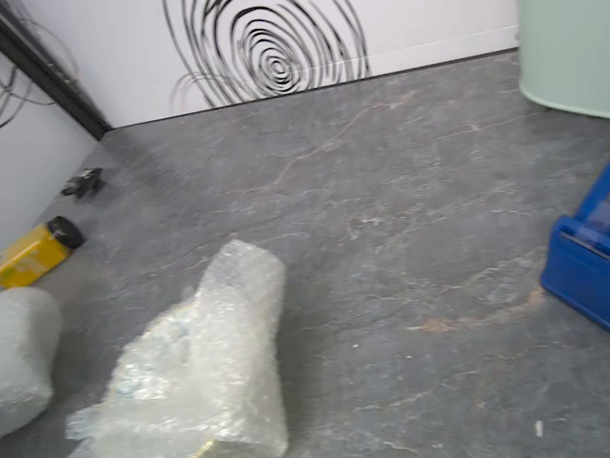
How far is point 580,391 from me, looking through this camera in inches? Number only.
8.5
Of point 491,156 and point 160,248, which has the smaller depth?
point 491,156
What distance is point 244,269 from the camera at in inches? Number only.
12.9
Checking: how far is point 244,269 from point 599,428 in inches? Number only.
10.2
how far away is point 599,428 from the camera in this shot
Give it in inches. Number only.
7.8
